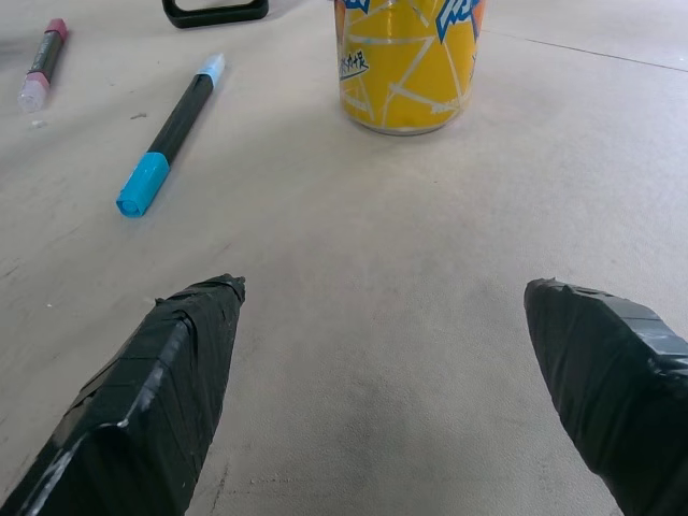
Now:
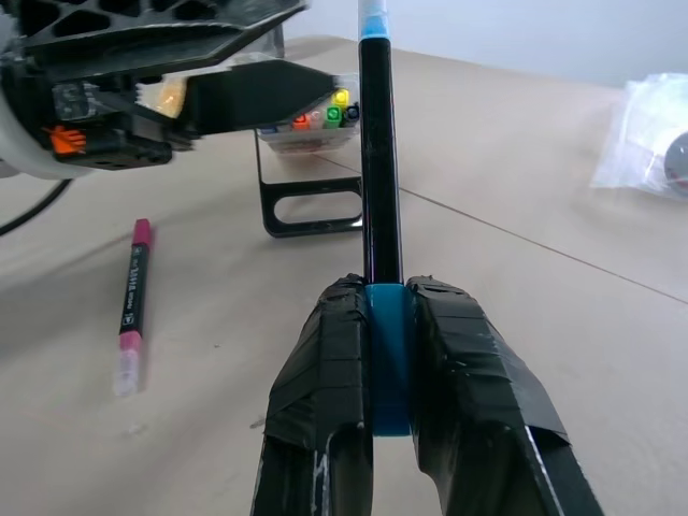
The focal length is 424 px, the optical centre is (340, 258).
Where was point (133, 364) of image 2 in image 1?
[38, 92]
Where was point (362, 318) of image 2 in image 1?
on the gripper
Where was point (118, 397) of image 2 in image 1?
[26, 113]
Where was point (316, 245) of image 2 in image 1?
[213, 29]
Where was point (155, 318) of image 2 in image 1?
[63, 75]
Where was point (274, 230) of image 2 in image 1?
[175, 15]
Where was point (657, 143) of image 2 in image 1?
out of view
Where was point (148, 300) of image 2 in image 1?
[59, 67]
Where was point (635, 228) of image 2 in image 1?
out of view
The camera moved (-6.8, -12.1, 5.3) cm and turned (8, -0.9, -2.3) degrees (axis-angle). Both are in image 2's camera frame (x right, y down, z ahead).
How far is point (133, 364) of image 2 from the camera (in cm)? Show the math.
In image 1: (38, 92)
Lens distortion: too large to triangulate
Depth by eye ≈ 20.7 cm
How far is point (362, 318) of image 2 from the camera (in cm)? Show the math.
In image 1: it moves with the camera, so can't triangulate
Depth by eye ≈ 7.5 cm
